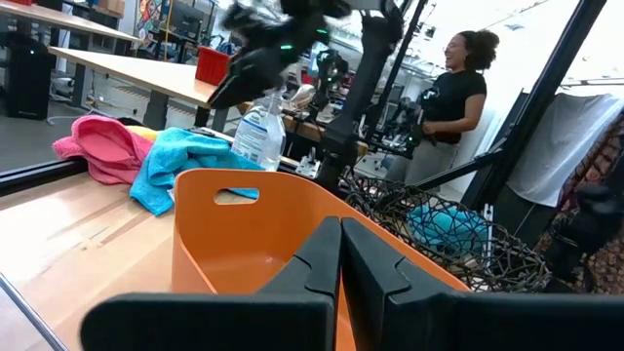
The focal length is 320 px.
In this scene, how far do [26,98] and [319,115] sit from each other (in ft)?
9.03

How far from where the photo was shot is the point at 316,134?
181.6cm

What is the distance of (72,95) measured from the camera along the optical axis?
340.8 centimetres

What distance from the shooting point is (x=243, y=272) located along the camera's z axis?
0.39 metres

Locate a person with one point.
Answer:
(453, 97)

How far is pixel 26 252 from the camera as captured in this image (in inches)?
12.35

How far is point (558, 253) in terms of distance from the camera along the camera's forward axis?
2.511ft

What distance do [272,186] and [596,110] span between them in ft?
10.47

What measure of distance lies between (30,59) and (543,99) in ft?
12.27

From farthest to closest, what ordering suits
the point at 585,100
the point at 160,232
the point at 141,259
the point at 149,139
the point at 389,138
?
1. the point at 585,100
2. the point at 389,138
3. the point at 149,139
4. the point at 160,232
5. the point at 141,259

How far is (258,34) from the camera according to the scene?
434mm

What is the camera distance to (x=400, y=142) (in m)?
2.02

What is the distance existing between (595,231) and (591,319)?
34.46 inches

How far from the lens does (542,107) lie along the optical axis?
2.176 ft

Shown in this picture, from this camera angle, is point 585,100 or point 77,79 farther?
point 77,79

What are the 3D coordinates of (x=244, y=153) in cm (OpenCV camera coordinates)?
(-15.4, -5.4, 69.7)

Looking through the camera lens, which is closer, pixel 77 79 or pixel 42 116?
pixel 42 116

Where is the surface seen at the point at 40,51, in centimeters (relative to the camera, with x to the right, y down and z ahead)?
(-242.3, -112.3, 276.5)
